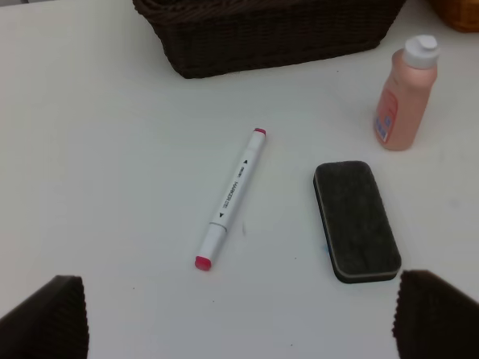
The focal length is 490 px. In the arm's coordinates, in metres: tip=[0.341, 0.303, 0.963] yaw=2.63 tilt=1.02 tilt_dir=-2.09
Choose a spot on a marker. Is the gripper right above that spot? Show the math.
Marker: at (220, 224)
Going straight down, the gripper lands: below the image
Error right in the image: about -0.003 m
Error up in the image: about 0.163 m
Image right, in the arm's axes = (cos(yaw), sin(yaw)) = (cos(2.63), sin(2.63)) = (-0.872, 0.490)
Image up, in the arm's axes = (-sin(yaw), cos(yaw)) = (-0.490, -0.872)
Move = error right * image right + error up * image up = -0.003 * (-0.872, 0.490) + 0.163 * (-0.490, -0.872) = (-0.077, -0.144) m
Goal = tip + move = (0.341, 0.303) + (-0.077, -0.144) = (0.264, 0.159) m
Length of the move = sqrt((-0.077)^2 + (-0.144)^2) = 0.163 m
Lined up (within 0.02 m)? 0.163 >= 0.02, so no
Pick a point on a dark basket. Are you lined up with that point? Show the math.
Dark basket: at (218, 24)
Going straight down, the gripper lands: below the image
Error right in the image: about -0.005 m
Error up in the image: about 0.350 m
Image right, in the arm's axes = (cos(yaw), sin(yaw)) = (cos(2.63), sin(2.63)) = (-0.872, 0.490)
Image up, in the arm's axes = (-sin(yaw), cos(yaw)) = (-0.490, -0.872)
Move = error right * image right + error up * image up = -0.005 * (-0.872, 0.490) + 0.350 * (-0.490, -0.872) = (-0.167, -0.308) m
Goal = tip + move = (0.341, 0.303) + (-0.167, -0.308) = (0.174, -0.005) m
Length of the move = sqrt((-0.167)^2 + (-0.308)^2) = 0.350 m
Lined up (within 0.02 m)? 0.350 >= 0.02, so no
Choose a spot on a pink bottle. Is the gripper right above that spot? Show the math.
Pink bottle: at (404, 98)
Going straight down, the gripper lands: below the image
Error right in the image: about 0.158 m
Error up in the image: about 0.252 m
Image right, in the arm's axes = (cos(yaw), sin(yaw)) = (cos(2.63), sin(2.63)) = (-0.872, 0.490)
Image up, in the arm's axes = (-sin(yaw), cos(yaw)) = (-0.490, -0.872)
Move = error right * image right + error up * image up = 0.158 * (-0.872, 0.490) + 0.252 * (-0.490, -0.872) = (-0.261, -0.142) m
Goal = tip + move = (0.341, 0.303) + (-0.261, -0.142) = (0.080, 0.161) m
Length of the move = sqrt((-0.261)^2 + (-0.142)^2) = 0.297 m
Lined up (within 0.02 m)? 0.297 >= 0.02, so no
